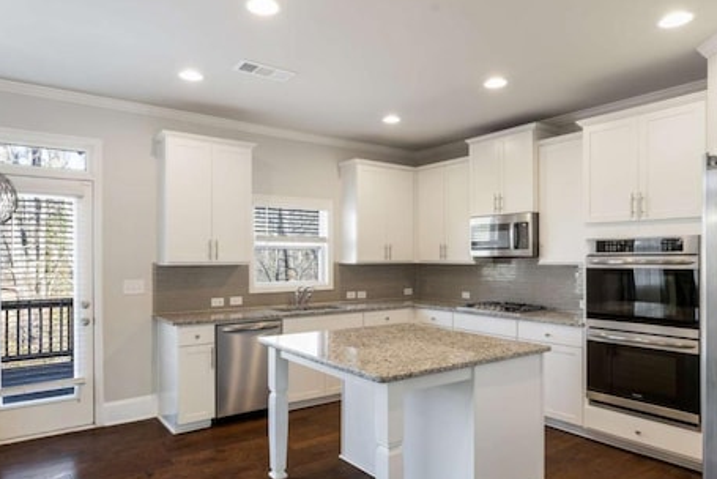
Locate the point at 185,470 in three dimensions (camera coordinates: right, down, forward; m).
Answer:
(-1.17, 1.56, 3.23)

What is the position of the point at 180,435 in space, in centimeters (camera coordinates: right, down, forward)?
(-144, 159, 390)

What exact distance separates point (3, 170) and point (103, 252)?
0.90m

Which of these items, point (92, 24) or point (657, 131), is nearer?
point (92, 24)

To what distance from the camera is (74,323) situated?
4.03 meters

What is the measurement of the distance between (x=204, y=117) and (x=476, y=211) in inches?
110

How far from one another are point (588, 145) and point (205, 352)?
3533 millimetres

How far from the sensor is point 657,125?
351 centimetres

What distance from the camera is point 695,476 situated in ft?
10.0

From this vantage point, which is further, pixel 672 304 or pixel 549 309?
pixel 549 309

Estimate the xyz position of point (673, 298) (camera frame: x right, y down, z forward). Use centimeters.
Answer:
(211, 40, 325)

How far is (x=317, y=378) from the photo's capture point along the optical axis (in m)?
4.71

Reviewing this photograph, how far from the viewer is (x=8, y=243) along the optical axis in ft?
12.4

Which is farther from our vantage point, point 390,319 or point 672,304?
point 390,319

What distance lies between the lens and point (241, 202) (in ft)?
15.1

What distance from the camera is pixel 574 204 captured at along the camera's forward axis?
422cm

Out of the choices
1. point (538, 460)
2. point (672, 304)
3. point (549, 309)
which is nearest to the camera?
point (538, 460)

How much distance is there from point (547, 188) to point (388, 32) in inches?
88.6

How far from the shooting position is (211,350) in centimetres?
411

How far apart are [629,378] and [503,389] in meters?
1.50

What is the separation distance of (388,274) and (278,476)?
327cm

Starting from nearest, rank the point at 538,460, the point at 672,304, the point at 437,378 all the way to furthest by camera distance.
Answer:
the point at 437,378
the point at 538,460
the point at 672,304

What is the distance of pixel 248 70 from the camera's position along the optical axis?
3571mm
